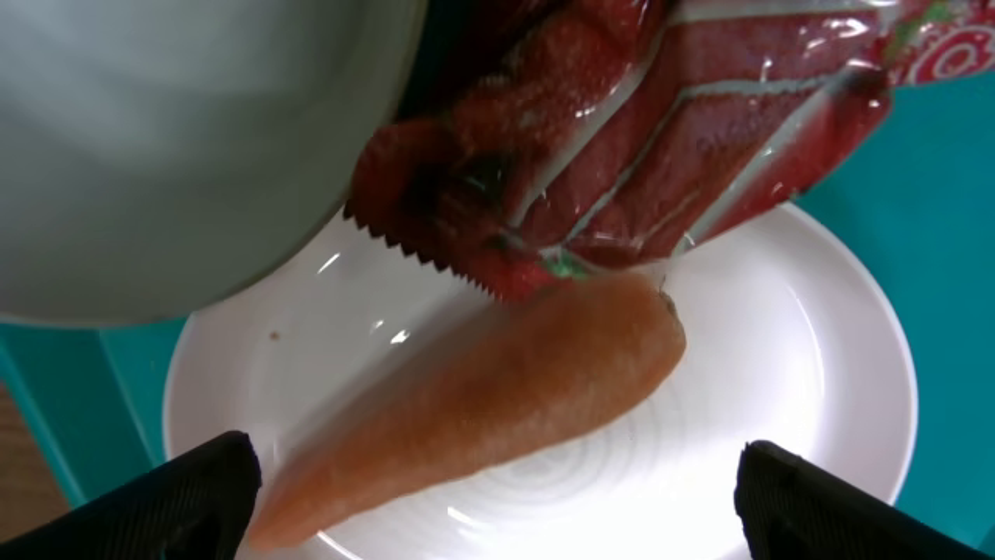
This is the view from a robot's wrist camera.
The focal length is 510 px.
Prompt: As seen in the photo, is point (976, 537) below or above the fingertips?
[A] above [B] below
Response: B

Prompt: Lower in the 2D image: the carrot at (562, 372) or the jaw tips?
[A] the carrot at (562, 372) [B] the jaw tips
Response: B

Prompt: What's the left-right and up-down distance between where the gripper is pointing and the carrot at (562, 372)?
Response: right by 14 millimeters; up by 9 millimeters

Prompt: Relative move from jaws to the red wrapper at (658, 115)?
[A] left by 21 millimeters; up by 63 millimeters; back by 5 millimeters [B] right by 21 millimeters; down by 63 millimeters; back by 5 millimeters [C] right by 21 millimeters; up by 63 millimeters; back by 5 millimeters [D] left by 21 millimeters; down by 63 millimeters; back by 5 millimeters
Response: C

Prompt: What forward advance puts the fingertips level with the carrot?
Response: 15 millimeters

